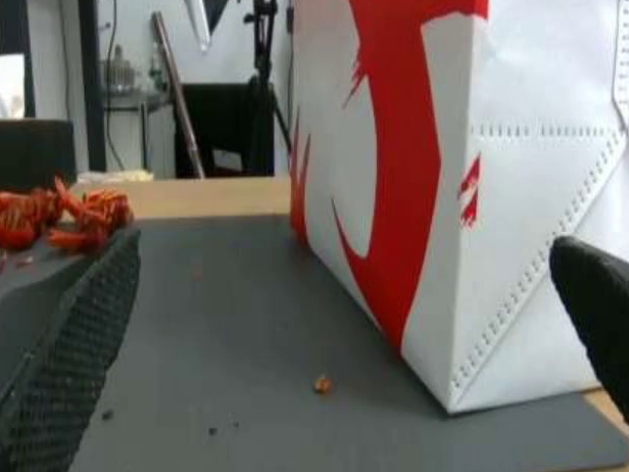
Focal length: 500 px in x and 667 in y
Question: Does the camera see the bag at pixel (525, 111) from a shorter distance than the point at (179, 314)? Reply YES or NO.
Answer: YES

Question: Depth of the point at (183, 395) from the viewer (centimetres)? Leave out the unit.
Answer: 23.9

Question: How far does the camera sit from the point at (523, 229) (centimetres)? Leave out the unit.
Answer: 20.8

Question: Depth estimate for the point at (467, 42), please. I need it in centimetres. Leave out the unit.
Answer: 19.0

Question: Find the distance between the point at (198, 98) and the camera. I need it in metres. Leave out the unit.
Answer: 2.526

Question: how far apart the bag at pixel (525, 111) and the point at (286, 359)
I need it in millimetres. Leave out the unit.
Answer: 149

